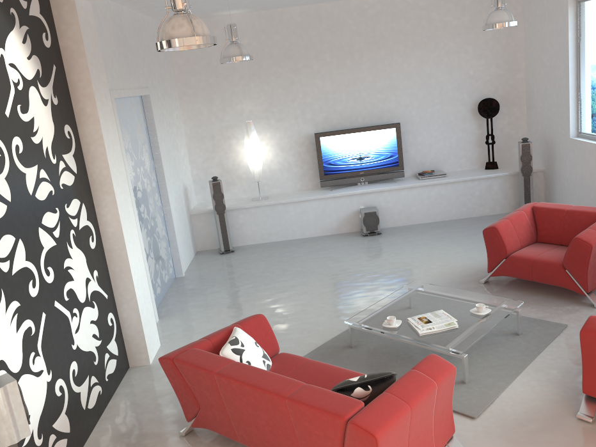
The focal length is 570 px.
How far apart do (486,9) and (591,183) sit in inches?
128

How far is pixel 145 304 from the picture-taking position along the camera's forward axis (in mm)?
5467

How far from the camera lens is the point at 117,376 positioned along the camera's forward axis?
5.09 m

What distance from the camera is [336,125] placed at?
909cm

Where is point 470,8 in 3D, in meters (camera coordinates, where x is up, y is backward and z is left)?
(3.31, -8.66, -2.66)

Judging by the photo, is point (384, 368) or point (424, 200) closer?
point (384, 368)

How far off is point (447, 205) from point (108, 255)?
5501mm

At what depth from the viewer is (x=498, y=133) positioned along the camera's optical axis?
913 cm

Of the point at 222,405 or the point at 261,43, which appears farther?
the point at 261,43

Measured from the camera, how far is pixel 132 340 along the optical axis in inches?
210

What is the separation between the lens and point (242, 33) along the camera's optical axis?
28.7 ft

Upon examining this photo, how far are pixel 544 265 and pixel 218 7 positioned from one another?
17.4 ft

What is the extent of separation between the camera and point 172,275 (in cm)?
772

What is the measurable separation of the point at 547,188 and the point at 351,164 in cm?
302

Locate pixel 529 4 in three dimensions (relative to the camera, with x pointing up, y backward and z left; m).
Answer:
(3.29, -8.39, -3.47)

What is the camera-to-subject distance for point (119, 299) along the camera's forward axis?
5.24 m

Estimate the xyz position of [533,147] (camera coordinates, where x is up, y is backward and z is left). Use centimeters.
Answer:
(121, -894, -375)

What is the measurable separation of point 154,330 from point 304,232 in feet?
12.2

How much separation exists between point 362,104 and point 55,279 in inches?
240

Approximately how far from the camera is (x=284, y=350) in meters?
5.33

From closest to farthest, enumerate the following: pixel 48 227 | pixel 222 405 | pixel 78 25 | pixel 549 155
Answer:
1. pixel 222 405
2. pixel 48 227
3. pixel 78 25
4. pixel 549 155

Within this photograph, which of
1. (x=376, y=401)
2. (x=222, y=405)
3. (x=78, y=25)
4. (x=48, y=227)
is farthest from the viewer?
(x=78, y=25)

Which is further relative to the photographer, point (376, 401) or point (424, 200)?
point (424, 200)
